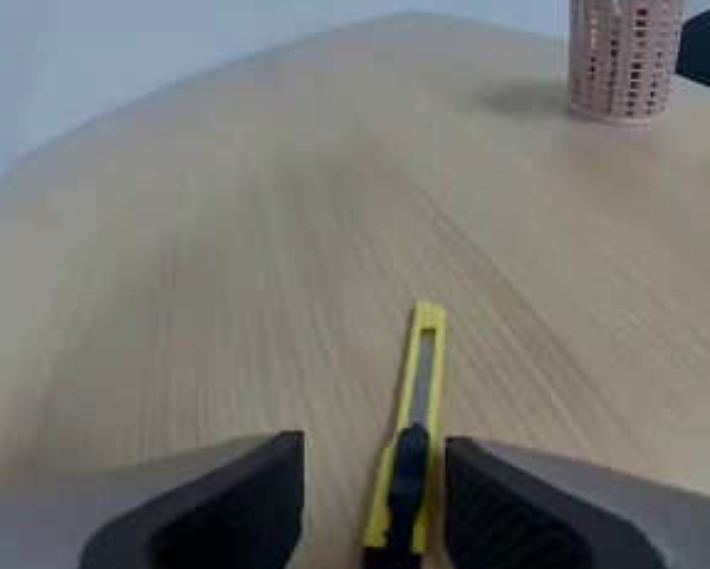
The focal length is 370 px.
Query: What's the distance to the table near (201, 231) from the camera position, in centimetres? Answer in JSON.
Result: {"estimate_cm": 23.2}
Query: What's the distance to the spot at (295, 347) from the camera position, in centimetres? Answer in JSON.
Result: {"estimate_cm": 15.2}
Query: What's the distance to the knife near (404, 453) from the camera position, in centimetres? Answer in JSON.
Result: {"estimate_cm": 11.5}
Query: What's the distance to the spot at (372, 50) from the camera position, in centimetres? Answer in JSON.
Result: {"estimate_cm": 49.1}
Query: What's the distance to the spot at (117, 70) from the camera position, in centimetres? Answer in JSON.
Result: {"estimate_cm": 65.3}
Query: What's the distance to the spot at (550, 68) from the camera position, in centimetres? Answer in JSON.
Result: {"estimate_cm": 31.4}
